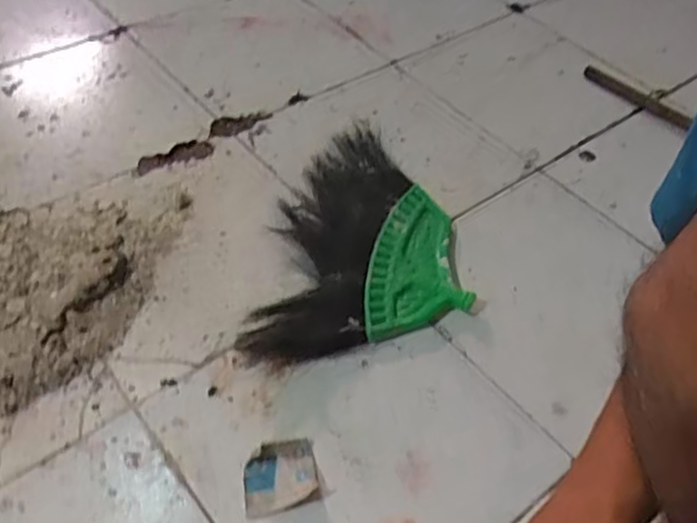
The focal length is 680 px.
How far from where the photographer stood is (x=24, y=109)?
935 mm

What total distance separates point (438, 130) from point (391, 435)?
0.48 metres

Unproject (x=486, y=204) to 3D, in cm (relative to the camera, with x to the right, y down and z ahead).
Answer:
(17.9, -7.4, 88.5)

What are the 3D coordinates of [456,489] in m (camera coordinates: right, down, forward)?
(0.098, 0.206, 0.618)

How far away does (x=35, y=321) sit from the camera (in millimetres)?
680

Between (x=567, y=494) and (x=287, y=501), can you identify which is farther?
(x=287, y=501)

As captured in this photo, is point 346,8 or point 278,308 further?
point 346,8

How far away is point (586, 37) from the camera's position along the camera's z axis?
45.70 inches

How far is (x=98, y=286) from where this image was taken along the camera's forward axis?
0.71 m

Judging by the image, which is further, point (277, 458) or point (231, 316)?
point (231, 316)

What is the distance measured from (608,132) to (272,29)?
0.55 meters

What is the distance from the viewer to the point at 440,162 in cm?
92.3

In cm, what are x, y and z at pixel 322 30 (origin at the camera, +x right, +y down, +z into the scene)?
(-4.2, -37.6, 111.1)

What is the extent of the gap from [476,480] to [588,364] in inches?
7.01

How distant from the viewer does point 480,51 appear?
1132 mm

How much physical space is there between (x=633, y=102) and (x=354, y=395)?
0.69 meters

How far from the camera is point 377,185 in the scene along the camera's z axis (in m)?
0.85

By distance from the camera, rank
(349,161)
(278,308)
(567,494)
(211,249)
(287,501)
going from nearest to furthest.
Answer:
(567,494), (287,501), (278,308), (211,249), (349,161)

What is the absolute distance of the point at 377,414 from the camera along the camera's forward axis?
0.67 meters

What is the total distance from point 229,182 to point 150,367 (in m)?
0.27

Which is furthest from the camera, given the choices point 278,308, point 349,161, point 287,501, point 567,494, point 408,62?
point 408,62

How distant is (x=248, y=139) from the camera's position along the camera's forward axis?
92.7 cm

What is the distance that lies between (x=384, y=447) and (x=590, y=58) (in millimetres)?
796
